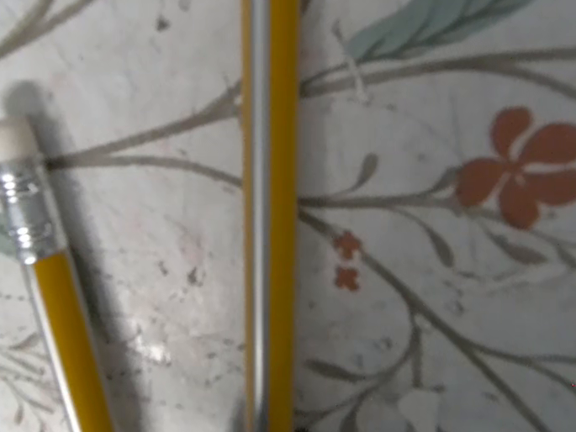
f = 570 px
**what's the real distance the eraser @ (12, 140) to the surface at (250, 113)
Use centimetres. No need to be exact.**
Around 3 cm, point to point.

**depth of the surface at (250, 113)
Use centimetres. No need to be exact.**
About 7 cm.

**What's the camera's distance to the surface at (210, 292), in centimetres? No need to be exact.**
I'd estimate 9 cm.

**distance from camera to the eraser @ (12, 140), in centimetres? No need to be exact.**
Around 8 cm.

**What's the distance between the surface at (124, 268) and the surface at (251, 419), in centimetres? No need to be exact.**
Close to 3 cm.

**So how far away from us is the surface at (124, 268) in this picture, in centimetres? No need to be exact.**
The surface at (124, 268) sits about 9 cm away.

